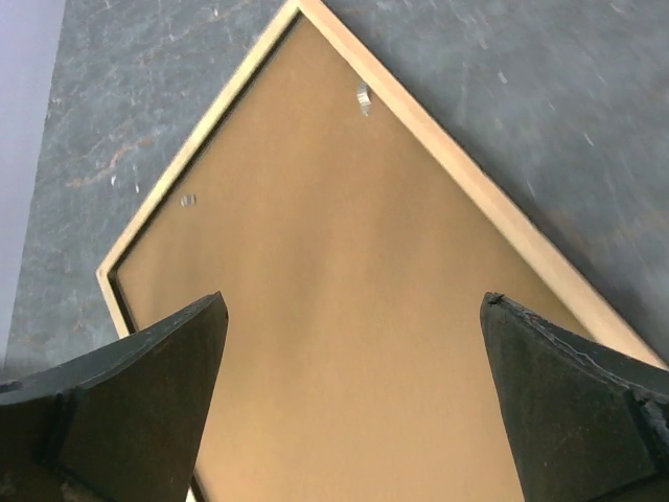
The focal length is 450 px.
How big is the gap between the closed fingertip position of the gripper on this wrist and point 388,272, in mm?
144

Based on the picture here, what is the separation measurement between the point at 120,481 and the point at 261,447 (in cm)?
27.9

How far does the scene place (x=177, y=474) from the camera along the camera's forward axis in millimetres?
110

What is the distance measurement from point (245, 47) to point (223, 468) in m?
0.349

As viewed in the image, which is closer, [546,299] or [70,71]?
[546,299]

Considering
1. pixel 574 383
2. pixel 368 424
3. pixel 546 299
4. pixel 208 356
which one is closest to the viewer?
pixel 574 383

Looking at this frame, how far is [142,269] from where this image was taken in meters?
0.445

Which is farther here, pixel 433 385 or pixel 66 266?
pixel 66 266

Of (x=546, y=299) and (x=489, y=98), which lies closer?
(x=546, y=299)

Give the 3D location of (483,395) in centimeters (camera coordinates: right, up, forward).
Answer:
(8.5, -8.2, 25.1)

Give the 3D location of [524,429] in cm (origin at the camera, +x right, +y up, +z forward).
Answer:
(4.8, -4.5, 11.0)

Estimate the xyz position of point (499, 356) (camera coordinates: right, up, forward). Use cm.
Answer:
(4.8, -3.1, 12.9)

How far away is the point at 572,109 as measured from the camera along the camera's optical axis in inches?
9.32

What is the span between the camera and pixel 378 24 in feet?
1.027

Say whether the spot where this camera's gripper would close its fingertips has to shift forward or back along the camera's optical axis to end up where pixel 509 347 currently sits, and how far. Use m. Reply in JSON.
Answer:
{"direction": "back", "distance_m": 0.029}

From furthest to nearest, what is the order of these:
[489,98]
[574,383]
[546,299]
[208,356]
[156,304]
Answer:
[156,304] → [489,98] → [546,299] → [208,356] → [574,383]

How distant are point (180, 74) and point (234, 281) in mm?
216

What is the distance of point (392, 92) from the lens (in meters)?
0.283

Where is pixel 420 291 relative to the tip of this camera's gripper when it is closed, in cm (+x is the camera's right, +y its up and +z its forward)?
(4.7, -0.8, 12.7)

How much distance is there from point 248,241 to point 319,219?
0.073 meters

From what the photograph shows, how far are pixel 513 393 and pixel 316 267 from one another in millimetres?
219

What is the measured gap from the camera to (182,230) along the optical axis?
41.4 cm

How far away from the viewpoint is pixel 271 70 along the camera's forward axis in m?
0.361

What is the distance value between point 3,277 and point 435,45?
665 millimetres

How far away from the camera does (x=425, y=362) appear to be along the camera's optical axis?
0.273 m

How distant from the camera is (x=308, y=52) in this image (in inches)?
13.37

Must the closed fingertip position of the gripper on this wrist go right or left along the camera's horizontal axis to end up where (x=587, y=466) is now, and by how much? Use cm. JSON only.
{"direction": "right", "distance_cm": 4.0}
